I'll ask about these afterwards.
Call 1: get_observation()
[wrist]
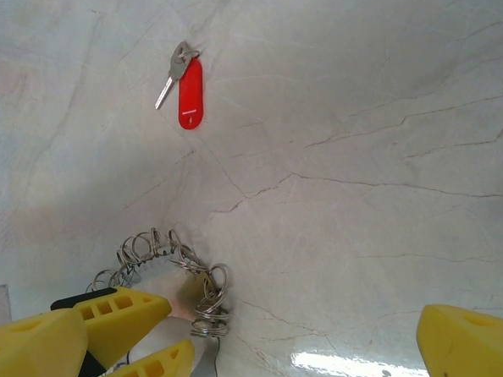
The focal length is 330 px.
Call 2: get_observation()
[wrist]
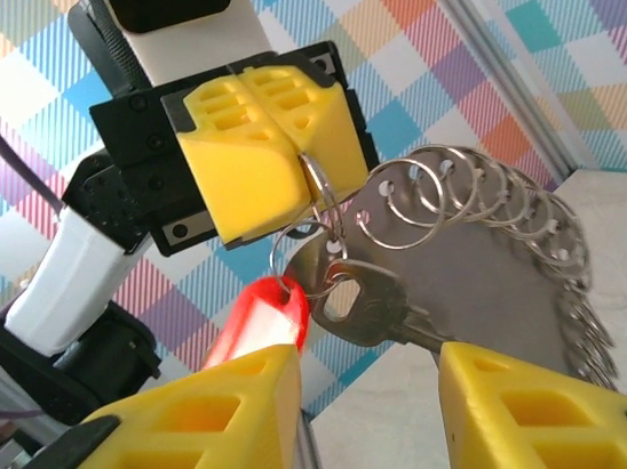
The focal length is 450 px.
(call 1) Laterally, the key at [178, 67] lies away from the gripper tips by five centimetres left.
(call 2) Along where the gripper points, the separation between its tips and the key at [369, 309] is four centimetres.
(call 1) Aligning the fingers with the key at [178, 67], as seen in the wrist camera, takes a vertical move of five centimetres up.
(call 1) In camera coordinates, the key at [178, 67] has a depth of twenty-three centimetres.
